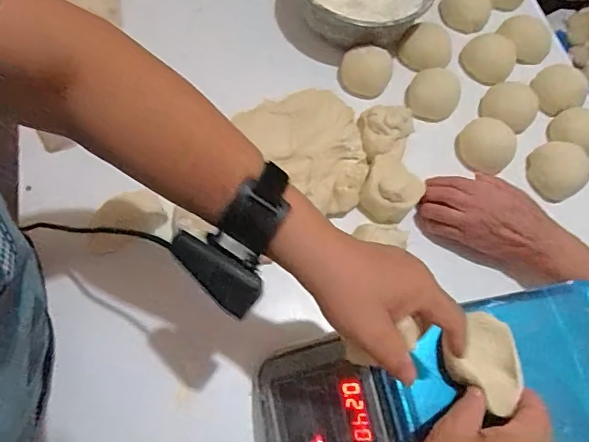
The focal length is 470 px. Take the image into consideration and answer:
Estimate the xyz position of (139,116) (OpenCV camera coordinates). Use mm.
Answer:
(-100, -68, 303)

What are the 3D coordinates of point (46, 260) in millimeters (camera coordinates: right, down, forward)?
(-275, 43, 522)

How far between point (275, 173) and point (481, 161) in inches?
14.83

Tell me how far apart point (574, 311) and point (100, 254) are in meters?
0.492

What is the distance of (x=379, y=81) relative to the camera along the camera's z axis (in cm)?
64.6

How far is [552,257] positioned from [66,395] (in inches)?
21.07

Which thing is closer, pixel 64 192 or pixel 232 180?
pixel 232 180

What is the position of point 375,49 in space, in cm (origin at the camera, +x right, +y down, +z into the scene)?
(10.9, -23.2, 63.6)

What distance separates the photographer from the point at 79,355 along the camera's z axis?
19.30 inches

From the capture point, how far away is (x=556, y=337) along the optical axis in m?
0.433

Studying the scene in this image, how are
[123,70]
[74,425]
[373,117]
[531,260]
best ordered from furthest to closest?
[373,117] > [531,260] > [74,425] > [123,70]

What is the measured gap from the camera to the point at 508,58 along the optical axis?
0.669 metres

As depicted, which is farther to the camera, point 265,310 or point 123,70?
point 265,310

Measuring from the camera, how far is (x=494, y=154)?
596 mm

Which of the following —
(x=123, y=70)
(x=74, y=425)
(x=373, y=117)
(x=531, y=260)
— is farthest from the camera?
(x=373, y=117)

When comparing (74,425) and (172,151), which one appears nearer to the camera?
(172,151)

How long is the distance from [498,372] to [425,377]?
5.9 centimetres

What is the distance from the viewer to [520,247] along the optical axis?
53.5 centimetres

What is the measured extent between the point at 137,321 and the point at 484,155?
0.464 m

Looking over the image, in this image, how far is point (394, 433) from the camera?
40.0 centimetres

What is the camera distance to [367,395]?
1.383 feet

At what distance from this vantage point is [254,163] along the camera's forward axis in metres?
0.313

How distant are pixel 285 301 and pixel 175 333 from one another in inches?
5.20
